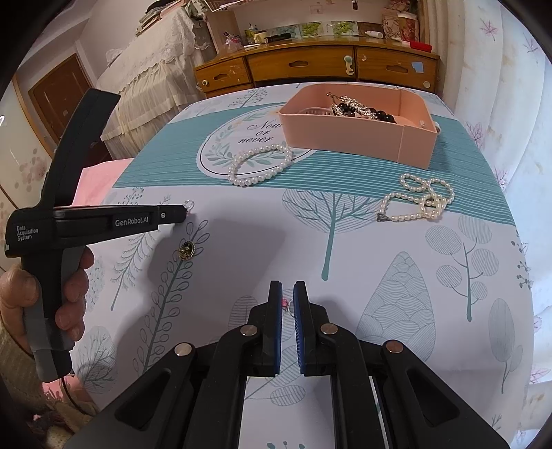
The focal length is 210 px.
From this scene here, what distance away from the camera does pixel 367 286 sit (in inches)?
5.55

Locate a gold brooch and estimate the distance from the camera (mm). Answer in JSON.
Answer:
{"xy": [185, 249], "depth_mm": 188}

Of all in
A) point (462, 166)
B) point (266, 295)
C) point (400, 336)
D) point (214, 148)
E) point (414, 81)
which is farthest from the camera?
point (414, 81)

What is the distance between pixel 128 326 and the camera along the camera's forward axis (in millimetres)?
156

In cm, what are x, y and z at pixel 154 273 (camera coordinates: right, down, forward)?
(-13.4, 3.7, 18.5)

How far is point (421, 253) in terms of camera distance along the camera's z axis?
14.4 cm

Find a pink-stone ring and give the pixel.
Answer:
(285, 303)

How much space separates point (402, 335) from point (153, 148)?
515 millimetres

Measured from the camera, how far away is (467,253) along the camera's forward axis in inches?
5.18

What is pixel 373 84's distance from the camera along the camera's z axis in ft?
1.163

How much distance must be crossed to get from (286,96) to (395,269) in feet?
1.264

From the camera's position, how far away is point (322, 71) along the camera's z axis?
2.274 ft

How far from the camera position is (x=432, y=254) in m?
0.140

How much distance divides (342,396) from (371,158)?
0.227 m

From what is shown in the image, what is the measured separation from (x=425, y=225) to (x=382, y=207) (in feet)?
0.139

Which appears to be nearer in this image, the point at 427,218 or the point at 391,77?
the point at 427,218

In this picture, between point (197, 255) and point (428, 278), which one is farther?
point (197, 255)

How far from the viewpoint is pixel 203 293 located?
0.535 ft

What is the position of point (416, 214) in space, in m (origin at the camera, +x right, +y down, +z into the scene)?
(0.115, -0.020, 0.160)

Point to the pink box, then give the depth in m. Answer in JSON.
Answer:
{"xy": [348, 137], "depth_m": 0.204}

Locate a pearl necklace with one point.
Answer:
(419,202)
